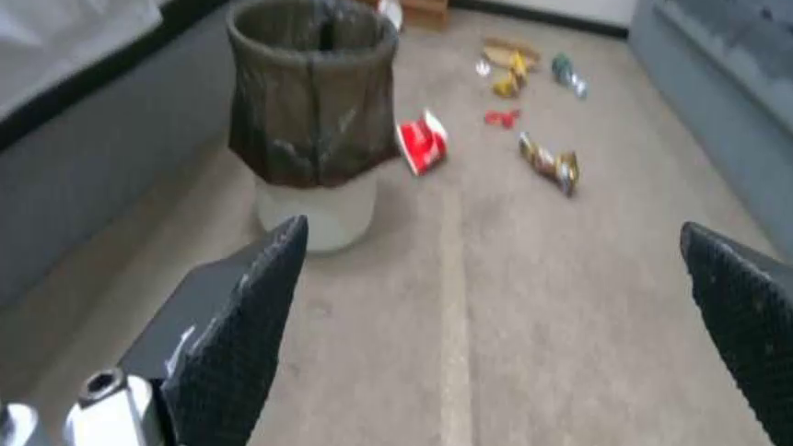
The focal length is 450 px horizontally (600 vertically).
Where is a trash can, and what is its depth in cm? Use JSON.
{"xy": [313, 119], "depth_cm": 61.5}
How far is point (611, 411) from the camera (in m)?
0.602
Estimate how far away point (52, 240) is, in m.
0.620
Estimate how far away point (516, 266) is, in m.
0.789
